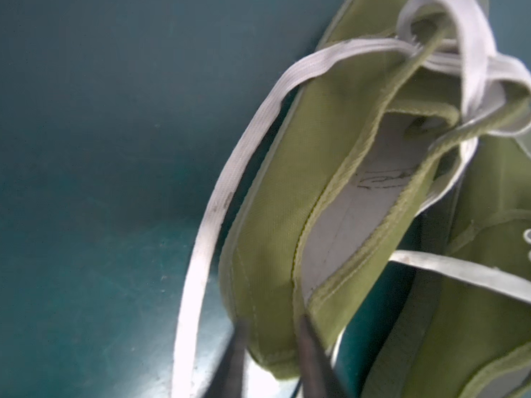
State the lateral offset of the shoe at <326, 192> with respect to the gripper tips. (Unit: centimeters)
Roughly 2.3 cm right for the shoe at <326, 192>.
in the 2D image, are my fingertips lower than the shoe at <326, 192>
Yes.
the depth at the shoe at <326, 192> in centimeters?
10.0 cm from the camera.
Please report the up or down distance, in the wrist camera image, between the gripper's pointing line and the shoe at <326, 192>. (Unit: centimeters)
Go 4.5 cm up.
